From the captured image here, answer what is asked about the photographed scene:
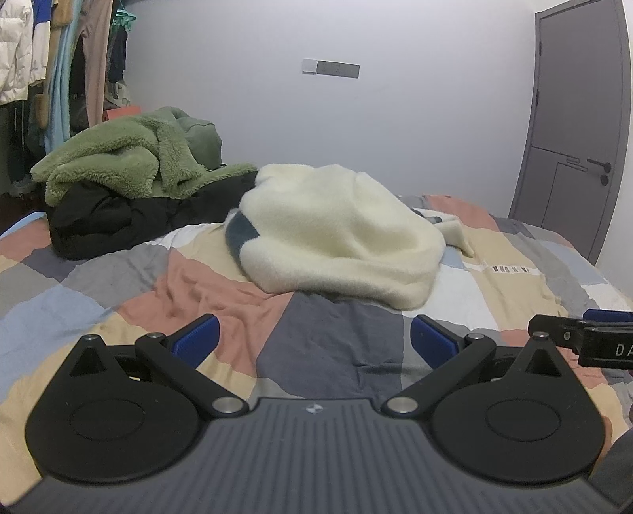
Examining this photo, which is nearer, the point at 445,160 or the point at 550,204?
the point at 550,204

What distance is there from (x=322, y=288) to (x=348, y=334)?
8.8 cm

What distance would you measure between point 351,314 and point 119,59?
6.391ft

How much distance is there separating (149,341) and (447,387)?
95 millimetres

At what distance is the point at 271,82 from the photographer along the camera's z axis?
5.485 ft

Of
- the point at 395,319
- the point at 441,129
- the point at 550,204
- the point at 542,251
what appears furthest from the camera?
the point at 441,129

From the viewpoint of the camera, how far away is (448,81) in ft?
5.07

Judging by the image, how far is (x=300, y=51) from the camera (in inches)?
61.94

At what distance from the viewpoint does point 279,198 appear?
0.53 m

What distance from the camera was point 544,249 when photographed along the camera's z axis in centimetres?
69.4

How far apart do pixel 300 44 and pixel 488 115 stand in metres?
1.32

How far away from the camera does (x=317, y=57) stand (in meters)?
1.58

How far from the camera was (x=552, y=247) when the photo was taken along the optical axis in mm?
722

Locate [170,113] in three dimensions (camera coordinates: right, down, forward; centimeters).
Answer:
(-43.0, -40.6, 72.9)

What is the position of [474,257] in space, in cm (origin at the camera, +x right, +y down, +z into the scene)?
(36.1, 1.6, 60.3)

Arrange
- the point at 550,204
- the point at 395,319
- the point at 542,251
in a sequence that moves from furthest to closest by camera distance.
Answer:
the point at 550,204
the point at 542,251
the point at 395,319

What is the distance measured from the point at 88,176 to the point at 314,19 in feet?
5.67

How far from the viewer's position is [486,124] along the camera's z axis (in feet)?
5.30

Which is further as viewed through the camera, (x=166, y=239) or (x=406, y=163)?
(x=406, y=163)

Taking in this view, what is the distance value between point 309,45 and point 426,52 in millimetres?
758

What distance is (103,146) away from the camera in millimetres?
523

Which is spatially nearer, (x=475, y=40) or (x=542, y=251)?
(x=542, y=251)

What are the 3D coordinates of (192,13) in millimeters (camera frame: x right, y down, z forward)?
(-885, -1699, 1454)
